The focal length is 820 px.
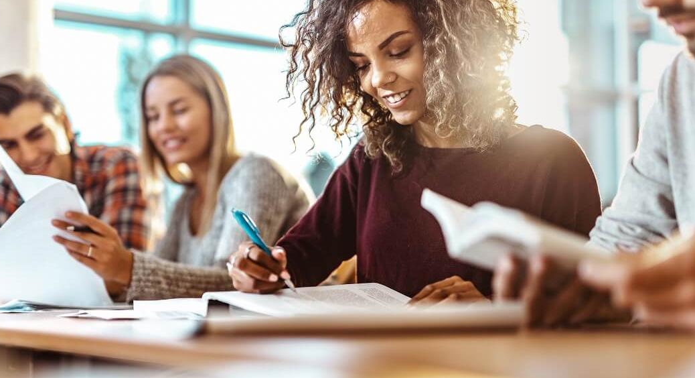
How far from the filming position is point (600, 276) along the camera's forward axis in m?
0.63

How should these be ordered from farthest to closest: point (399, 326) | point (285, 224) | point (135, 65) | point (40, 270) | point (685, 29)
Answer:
point (135, 65) → point (285, 224) → point (40, 270) → point (685, 29) → point (399, 326)

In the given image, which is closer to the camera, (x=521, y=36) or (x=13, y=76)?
(x=521, y=36)

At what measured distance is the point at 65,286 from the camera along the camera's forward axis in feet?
4.95

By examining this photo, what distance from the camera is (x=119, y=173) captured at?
2284 millimetres

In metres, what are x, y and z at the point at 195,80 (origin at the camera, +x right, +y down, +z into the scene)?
(-0.43, -0.30, 2.30)

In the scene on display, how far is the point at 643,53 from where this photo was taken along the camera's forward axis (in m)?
6.15

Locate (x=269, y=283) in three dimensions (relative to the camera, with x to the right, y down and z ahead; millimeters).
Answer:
(-123, 148, 1299)

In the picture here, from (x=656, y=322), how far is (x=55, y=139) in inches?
73.9

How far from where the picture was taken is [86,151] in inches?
93.0

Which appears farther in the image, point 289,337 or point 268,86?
point 268,86

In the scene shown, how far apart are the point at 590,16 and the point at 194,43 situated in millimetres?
3375

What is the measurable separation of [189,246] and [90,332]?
4.20 ft

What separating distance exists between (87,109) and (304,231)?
2426mm

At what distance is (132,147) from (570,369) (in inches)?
92.4

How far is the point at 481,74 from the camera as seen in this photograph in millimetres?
1505

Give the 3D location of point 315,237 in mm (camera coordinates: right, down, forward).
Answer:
(-63, 97, 1644)

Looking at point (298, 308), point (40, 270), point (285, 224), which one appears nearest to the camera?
point (298, 308)

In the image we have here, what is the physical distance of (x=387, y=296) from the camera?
122 centimetres

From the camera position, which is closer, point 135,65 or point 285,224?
point 285,224

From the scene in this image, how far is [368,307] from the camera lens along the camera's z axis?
3.56ft

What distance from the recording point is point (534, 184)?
1466mm

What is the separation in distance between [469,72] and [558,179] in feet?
0.81
